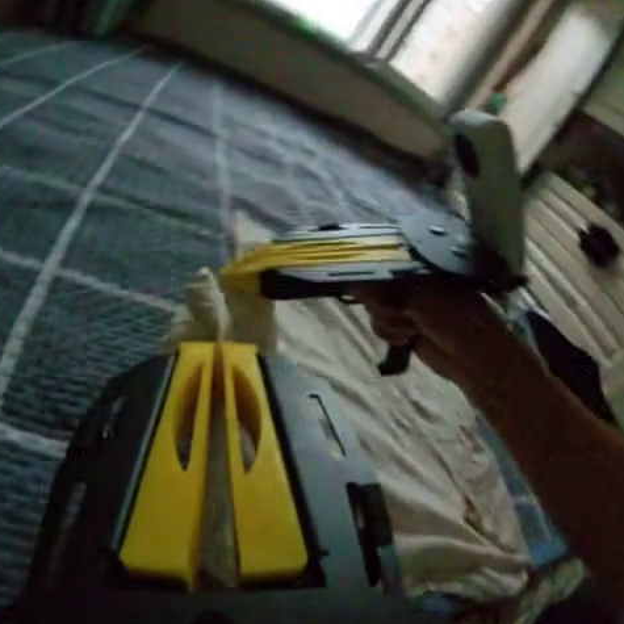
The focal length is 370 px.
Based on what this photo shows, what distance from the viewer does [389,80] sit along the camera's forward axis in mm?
2262

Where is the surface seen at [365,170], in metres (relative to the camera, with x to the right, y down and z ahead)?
(0.303, -0.738, 1.902)

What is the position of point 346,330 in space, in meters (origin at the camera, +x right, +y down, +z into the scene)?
(0.058, 0.030, 0.624)

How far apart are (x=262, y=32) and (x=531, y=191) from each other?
1.827 meters

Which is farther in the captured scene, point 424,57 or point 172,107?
point 424,57

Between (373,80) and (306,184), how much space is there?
64.80 inches

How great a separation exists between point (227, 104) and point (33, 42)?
84.3 centimetres

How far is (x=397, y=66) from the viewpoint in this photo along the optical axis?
2.412 meters

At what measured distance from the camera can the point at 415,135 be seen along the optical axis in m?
2.567

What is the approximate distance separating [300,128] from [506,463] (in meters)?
1.708

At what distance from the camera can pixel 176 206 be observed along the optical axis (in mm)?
587

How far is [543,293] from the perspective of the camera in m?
1.891

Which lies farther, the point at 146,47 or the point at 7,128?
the point at 146,47

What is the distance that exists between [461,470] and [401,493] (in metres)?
0.195

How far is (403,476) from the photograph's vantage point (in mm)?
462

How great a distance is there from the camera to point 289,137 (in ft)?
4.915

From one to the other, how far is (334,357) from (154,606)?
50.6cm

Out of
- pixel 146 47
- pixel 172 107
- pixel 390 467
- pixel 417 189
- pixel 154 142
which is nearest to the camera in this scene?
pixel 390 467

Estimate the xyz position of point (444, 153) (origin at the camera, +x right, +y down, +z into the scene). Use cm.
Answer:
(103.0, -117.5, 262.8)

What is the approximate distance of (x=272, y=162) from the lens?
1.096 m

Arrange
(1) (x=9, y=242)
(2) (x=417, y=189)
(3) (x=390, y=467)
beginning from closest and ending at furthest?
(1) (x=9, y=242) < (3) (x=390, y=467) < (2) (x=417, y=189)

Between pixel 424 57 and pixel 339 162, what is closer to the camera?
pixel 339 162

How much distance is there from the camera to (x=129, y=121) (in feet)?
2.493
